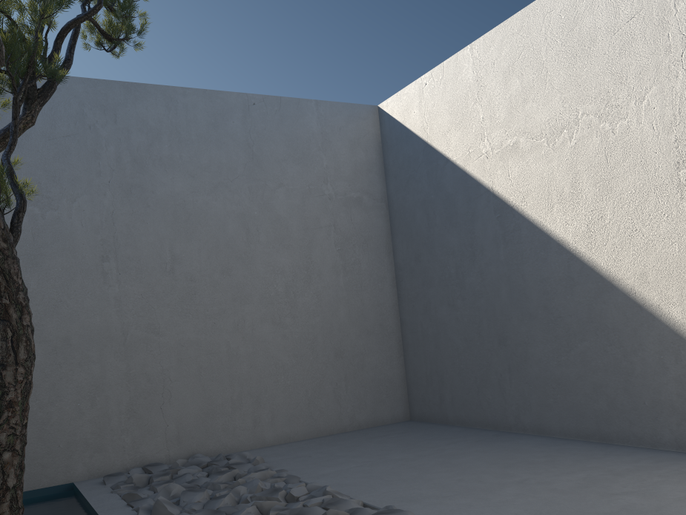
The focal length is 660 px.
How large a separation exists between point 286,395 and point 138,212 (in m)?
1.75

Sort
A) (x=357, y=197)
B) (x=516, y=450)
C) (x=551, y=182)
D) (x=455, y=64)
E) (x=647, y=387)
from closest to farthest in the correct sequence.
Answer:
1. (x=647, y=387)
2. (x=516, y=450)
3. (x=551, y=182)
4. (x=455, y=64)
5. (x=357, y=197)

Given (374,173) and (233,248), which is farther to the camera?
(374,173)

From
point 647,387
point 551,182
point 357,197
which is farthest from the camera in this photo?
point 357,197

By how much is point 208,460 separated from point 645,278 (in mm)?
2970

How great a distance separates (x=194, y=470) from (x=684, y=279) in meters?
3.08

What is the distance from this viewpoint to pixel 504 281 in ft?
14.8

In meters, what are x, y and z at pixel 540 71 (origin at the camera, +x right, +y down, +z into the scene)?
(1.24, -1.16, 4.21)

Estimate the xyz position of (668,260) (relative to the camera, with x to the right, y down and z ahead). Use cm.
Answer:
(171, 1, 345)

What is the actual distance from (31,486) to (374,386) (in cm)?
265

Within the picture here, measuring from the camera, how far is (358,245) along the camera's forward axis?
5.56 meters

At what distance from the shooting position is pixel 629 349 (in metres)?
3.65

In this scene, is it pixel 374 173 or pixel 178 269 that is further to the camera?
pixel 374 173

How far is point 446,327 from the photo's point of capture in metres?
5.09

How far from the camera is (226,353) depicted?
4867 mm

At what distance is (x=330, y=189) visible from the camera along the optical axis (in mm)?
5510

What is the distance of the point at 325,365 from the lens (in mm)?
5243

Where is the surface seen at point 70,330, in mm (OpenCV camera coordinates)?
(-1829, 490, 4378)

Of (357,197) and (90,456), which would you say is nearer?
(90,456)

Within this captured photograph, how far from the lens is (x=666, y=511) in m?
2.43

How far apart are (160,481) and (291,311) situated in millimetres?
1785

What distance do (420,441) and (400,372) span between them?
1.16 metres

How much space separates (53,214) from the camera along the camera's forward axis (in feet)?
14.6
